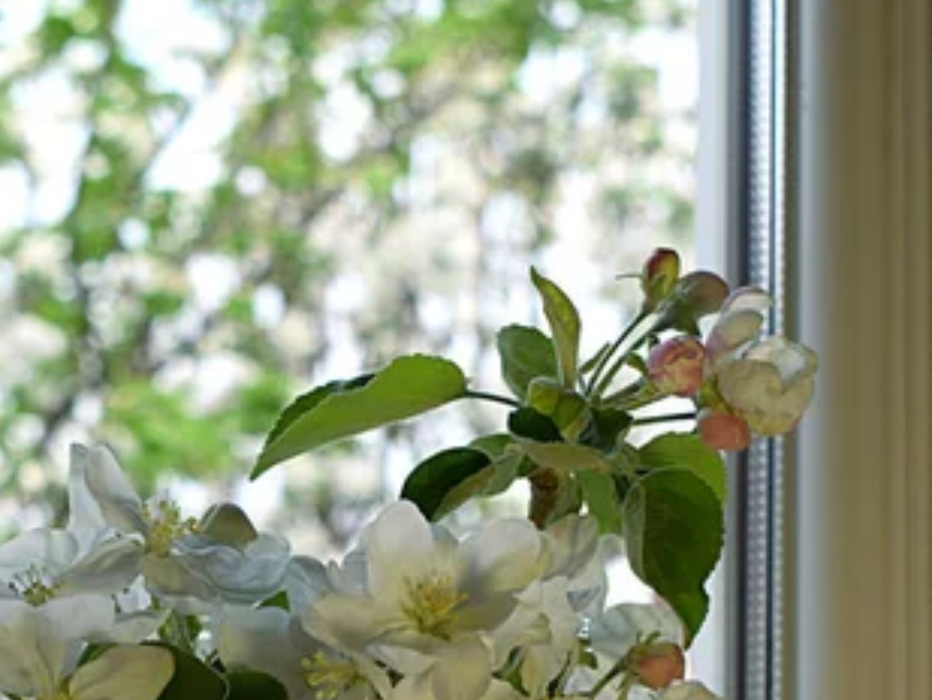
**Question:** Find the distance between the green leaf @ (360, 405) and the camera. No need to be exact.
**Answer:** 0.69 metres

